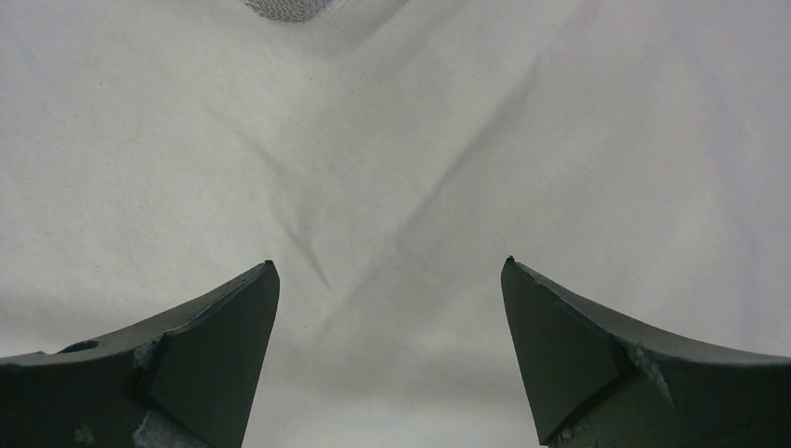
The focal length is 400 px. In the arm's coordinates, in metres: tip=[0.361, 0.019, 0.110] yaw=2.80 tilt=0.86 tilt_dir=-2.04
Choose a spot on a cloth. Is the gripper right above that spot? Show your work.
Cloth: at (394, 142)
Where the gripper would land: (367, 246)
Offset right in the image ≈ 0.016 m
Offset up in the image ≈ 0.063 m
Image right, in the arm's axes = (cos(yaw), sin(yaw)) = (cos(2.80), sin(2.80)) = (-0.942, 0.335)
Image up, in the arm's axes = (-sin(yaw), cos(yaw)) = (-0.335, -0.942)
Move = offset right × image right + offset up × image up = 0.016 × (-0.942, 0.335) + 0.063 × (-0.335, -0.942) = (-0.036, -0.054) m
New position = tip + move = (0.361, 0.019) + (-0.036, -0.054) = (0.325, -0.035) m
Distance to move = √((-0.036)² + (-0.054)²) = 0.065 m
Lined up (within 0.02 m)? 0.065 ≥ 0.02, so no
